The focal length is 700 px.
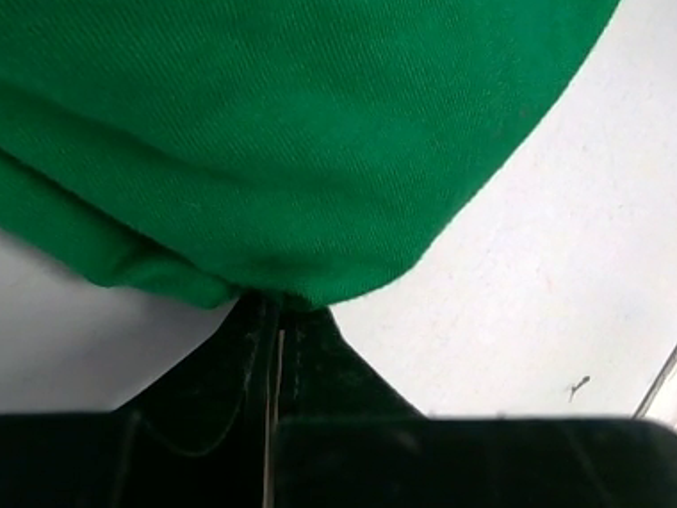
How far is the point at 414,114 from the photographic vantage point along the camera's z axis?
0.367 ft

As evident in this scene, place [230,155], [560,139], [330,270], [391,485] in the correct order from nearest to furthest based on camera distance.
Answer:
[391,485], [230,155], [330,270], [560,139]

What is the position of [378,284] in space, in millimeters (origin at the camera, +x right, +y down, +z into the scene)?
(7, 5, 130)

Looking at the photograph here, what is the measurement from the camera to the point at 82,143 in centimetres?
9.6

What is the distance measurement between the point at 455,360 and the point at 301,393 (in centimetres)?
13.5

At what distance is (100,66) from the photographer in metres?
0.083

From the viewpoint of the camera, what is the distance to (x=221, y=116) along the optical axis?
0.309 ft

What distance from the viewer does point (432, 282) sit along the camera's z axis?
7.51 inches

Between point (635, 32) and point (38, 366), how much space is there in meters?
0.186

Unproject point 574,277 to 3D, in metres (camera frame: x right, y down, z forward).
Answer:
(0.081, 0.008, 0.242)

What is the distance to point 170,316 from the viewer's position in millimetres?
139

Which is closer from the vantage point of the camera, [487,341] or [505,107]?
[505,107]

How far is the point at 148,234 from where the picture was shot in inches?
4.26

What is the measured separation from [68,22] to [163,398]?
0.045 meters

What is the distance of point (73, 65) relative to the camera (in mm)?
81

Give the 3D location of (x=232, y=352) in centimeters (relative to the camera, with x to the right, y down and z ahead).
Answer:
(-1.5, 1.4, 10.1)

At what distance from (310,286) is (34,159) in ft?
0.162

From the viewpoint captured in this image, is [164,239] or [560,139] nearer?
[164,239]

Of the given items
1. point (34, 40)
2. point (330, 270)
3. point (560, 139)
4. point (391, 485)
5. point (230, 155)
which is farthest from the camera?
point (560, 139)

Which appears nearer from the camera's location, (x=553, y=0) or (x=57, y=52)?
(x=57, y=52)

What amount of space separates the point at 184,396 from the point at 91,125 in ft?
0.129

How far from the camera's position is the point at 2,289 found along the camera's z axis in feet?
0.373

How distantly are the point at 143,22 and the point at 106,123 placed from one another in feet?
0.055
